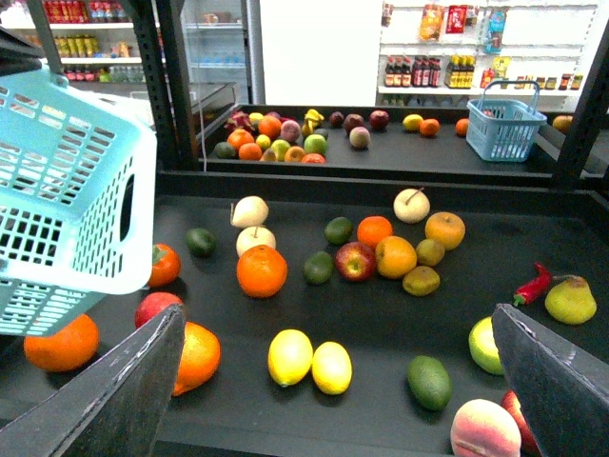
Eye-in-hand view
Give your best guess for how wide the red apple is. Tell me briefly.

Around 7.8 cm, I'd say.

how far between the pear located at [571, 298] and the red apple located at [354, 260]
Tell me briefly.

It comes to 37.0 cm.

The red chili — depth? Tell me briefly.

Its depth is about 70.5 cm.

